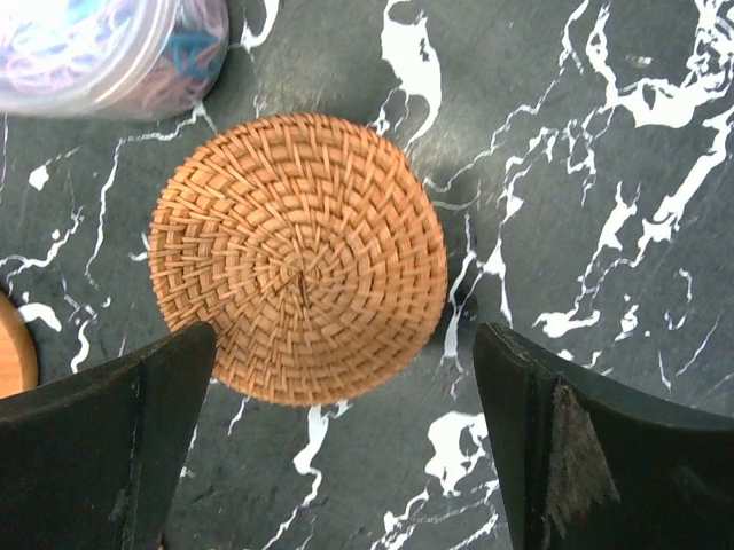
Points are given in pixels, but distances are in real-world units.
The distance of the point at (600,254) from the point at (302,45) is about 11.9 cm.
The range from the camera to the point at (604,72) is 13.7 cm.
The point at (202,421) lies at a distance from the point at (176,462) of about 5.5 cm.
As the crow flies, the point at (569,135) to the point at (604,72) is 2.1 cm.
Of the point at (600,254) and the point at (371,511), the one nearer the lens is the point at (600,254).
